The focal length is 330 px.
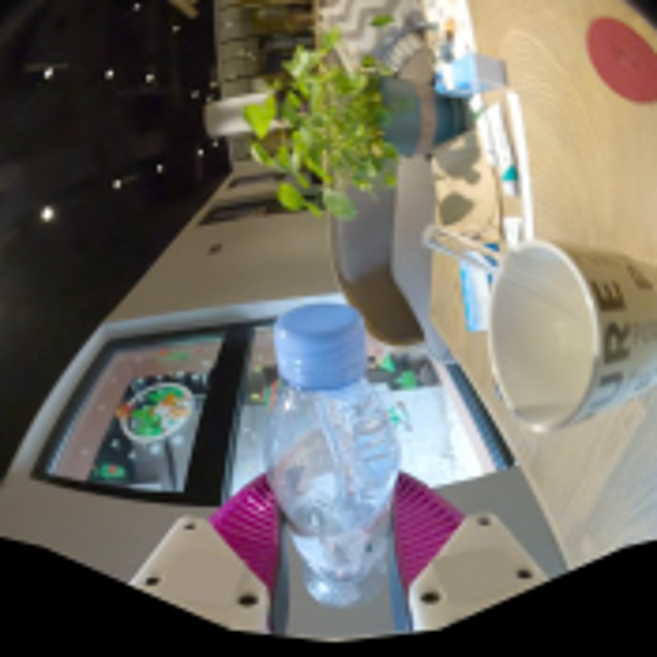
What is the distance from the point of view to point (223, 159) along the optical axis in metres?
5.029

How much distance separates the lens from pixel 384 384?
55.41 inches

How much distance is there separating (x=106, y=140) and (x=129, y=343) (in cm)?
214.3

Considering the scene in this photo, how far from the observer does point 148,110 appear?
2.735 m

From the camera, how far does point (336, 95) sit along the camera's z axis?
1.094 ft

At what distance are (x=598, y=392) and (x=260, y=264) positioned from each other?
2325mm

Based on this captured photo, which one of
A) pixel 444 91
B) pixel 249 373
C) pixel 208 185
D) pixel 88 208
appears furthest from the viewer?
pixel 208 185

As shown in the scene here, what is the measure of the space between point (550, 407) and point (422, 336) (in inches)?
45.66

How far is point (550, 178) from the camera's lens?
0.227 m

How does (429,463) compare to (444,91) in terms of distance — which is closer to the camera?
(444,91)

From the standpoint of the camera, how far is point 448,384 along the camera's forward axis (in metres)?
1.377

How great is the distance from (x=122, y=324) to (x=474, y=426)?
6.681 feet

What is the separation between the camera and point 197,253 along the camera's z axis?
2.647 m

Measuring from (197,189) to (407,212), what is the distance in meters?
4.096

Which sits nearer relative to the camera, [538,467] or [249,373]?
[538,467]

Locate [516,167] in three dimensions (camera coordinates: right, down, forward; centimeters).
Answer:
(19.8, -17.5, 27.5)

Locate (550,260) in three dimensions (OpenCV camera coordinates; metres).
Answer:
(0.095, -0.031, 0.116)

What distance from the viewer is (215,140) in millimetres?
4629

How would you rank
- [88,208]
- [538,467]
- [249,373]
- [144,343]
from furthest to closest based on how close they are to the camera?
[88,208]
[144,343]
[249,373]
[538,467]

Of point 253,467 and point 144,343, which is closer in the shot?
point 253,467

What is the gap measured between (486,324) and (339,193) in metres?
0.239

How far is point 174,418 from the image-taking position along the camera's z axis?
48.87 inches

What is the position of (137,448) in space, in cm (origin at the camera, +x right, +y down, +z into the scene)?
(-77.9, 47.4, 109.4)
